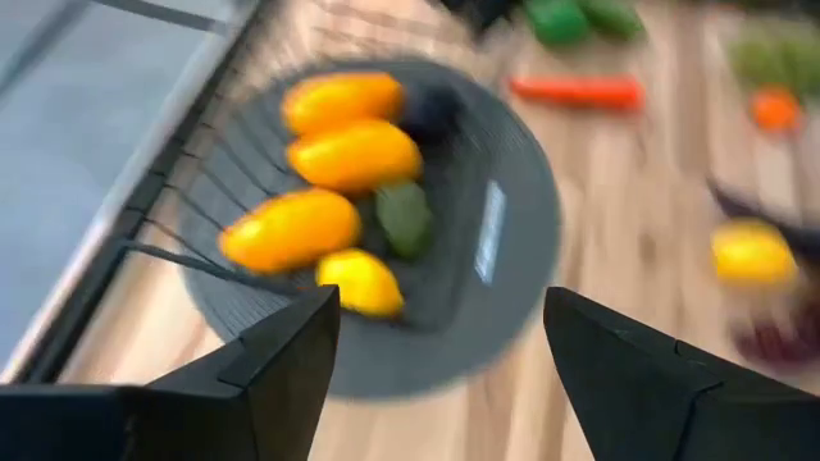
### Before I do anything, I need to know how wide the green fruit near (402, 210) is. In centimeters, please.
about 4.3 centimeters

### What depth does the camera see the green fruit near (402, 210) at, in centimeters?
about 35.1 centimeters

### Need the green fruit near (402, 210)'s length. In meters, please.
about 0.064 meters

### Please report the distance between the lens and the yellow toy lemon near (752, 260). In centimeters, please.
about 36.2 centimeters

